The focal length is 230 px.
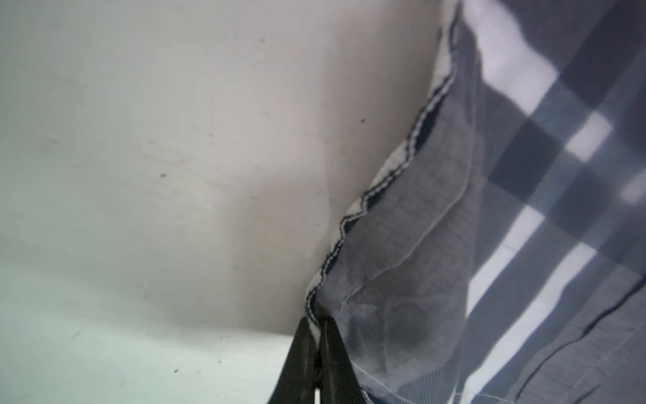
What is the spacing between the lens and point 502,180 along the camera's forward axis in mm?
78

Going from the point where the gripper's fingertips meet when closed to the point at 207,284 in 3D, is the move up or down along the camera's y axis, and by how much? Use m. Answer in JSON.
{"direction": "up", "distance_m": 0.021}

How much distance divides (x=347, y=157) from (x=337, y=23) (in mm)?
35

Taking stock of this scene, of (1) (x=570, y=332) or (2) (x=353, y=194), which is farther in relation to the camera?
(1) (x=570, y=332)

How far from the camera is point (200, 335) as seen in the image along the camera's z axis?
0.091 metres

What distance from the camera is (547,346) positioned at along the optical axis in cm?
11.6

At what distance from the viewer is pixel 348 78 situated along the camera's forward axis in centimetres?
6.6

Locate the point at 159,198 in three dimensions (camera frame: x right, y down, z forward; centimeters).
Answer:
(-5.0, 0.0, 7.0)

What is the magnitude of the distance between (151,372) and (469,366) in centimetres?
14.6

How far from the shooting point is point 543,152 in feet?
0.246

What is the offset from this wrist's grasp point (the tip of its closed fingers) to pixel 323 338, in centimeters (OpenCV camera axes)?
(0.1, -0.5, -1.6)

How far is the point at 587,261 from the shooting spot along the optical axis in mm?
98

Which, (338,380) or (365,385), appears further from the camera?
(365,385)

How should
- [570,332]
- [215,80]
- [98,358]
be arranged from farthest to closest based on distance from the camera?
[570,332], [98,358], [215,80]

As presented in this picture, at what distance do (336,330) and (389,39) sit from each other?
0.295ft

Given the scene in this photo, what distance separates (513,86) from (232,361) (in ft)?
0.454

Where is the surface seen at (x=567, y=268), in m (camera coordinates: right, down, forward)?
(0.108, 0.028, 0.099)

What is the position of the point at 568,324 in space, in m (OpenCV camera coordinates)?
(0.124, 0.058, 0.112)

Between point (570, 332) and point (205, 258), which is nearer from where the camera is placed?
point (205, 258)

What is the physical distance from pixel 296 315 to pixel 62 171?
0.088 meters

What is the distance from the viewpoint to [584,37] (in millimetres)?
60

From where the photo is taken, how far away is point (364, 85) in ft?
0.220

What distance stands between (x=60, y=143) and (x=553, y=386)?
0.243m

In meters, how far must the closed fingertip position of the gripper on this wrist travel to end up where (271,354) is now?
0.026

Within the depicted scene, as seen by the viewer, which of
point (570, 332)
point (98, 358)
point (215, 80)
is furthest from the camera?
point (570, 332)

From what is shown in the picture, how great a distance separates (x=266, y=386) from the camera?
0.349ft

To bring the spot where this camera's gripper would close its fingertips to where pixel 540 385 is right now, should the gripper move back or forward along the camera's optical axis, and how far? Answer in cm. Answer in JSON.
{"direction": "forward", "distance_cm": 3.1}
